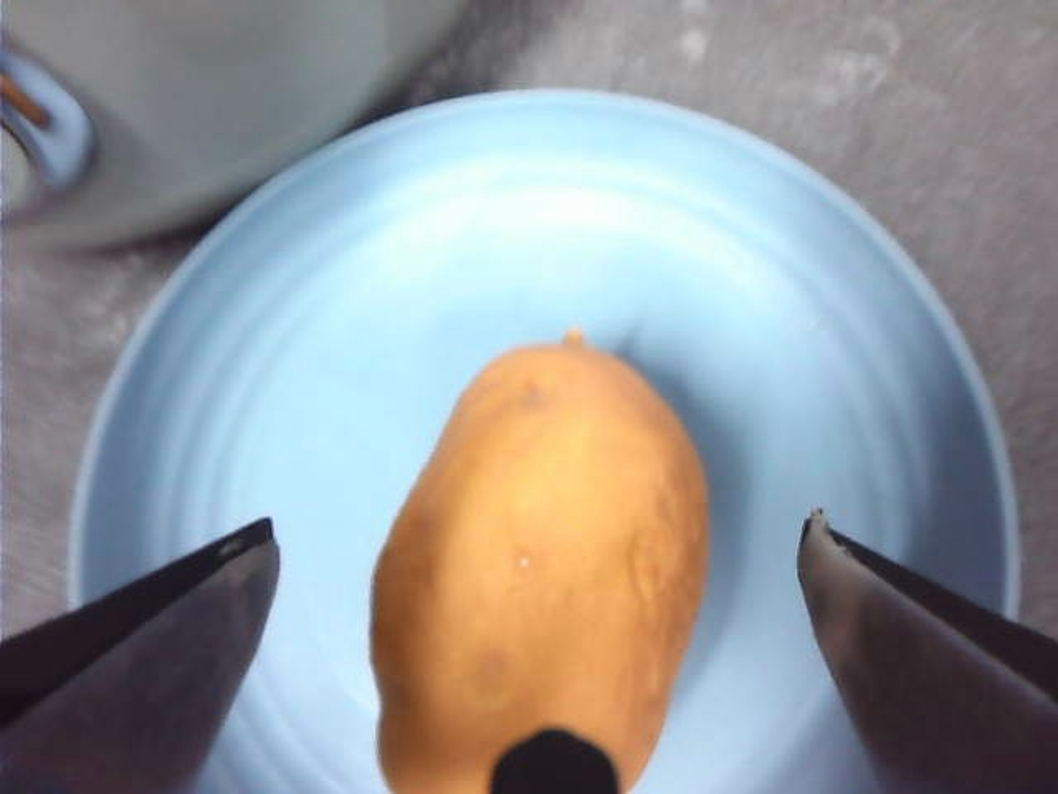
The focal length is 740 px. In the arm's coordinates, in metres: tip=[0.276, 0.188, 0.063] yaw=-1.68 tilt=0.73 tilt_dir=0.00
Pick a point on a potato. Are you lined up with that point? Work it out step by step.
Potato: at (546, 563)
Going straight down, the gripper lands at: (541, 538)
Offset right in the image ≈ 0.002 m
Offset up in the image ≈ -0.006 m
Image right, in the arm's axes = (cos(yaw), sin(yaw)) = (cos(-1.68), sin(-1.68)) = (-0.109, -0.994)
Image up, in the arm's axes = (-sin(yaw), cos(yaw)) = (0.994, -0.109)
Move = offset right × image right + offset up × image up = 0.002 × (-0.109, -0.994) + (-0.006) × (0.994, -0.109) = (-0.006, -0.001) m
Goal = tip + move = (0.276, 0.188) + (-0.006, -0.001) = (0.270, 0.187) m
Distance to move = √((-0.006)² + (-0.001)²) = 0.006 m
Lined up (within 0.02 m)? 0.006 < 0.02, so yes
